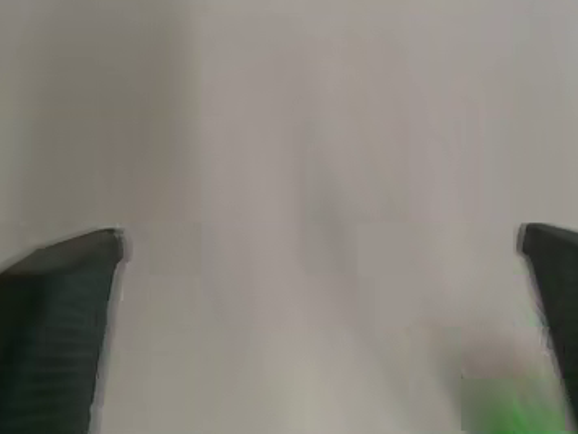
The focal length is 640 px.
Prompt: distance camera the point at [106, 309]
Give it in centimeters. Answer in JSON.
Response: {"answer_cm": 9.3}

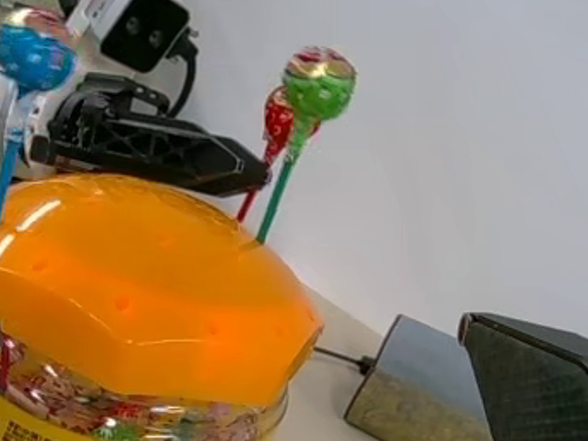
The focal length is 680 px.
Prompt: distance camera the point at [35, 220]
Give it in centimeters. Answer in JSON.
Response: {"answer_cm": 21.7}

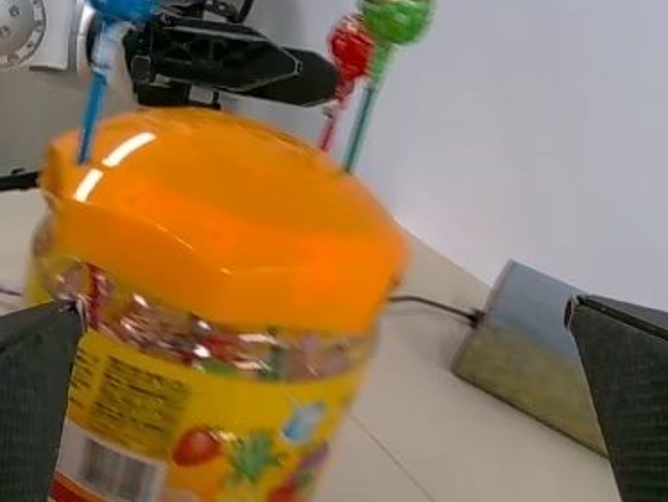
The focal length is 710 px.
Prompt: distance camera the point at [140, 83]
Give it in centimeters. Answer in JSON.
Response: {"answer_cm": 34.7}

